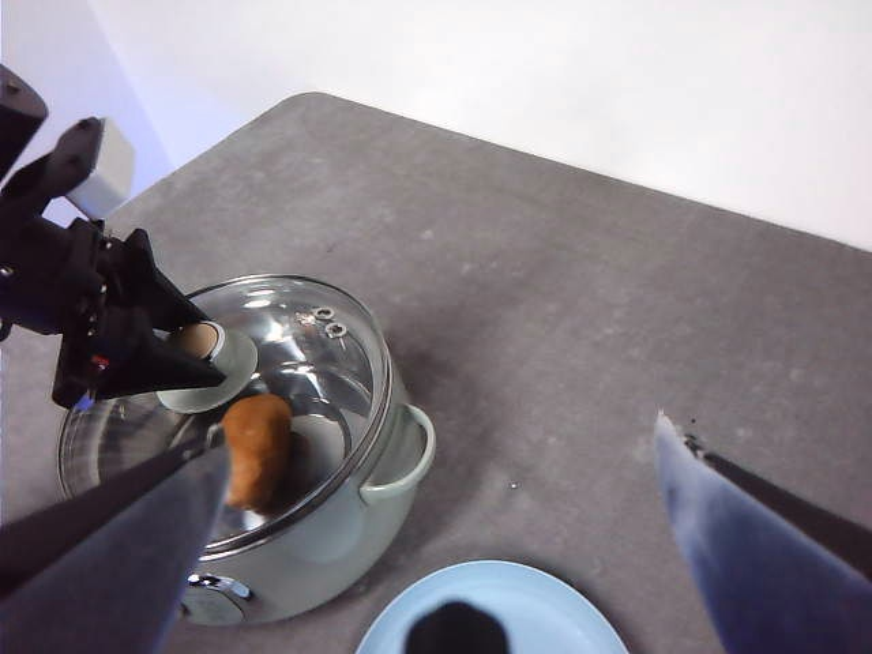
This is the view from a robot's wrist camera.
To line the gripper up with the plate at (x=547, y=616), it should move 7.2 cm to the right and 28.2 cm down.
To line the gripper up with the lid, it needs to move 10.4 cm to the left.
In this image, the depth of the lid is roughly 51.7 cm.
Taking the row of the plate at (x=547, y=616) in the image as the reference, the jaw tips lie above it.
